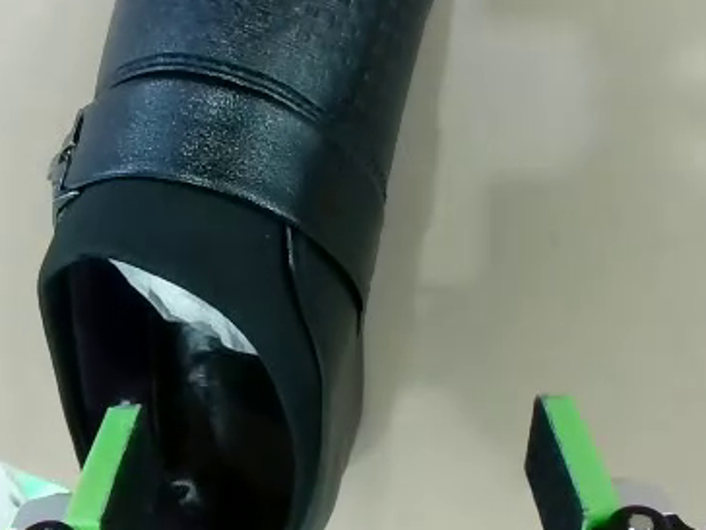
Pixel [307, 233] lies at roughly 0.136 m from the camera.
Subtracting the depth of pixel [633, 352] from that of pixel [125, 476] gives -0.089 m.
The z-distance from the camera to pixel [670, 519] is 0.100 m.
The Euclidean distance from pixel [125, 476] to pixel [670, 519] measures 0.092 m.
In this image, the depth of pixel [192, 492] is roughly 0.161 m.
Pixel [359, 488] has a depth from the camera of 0.249 m.
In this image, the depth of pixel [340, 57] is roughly 0.140 m.
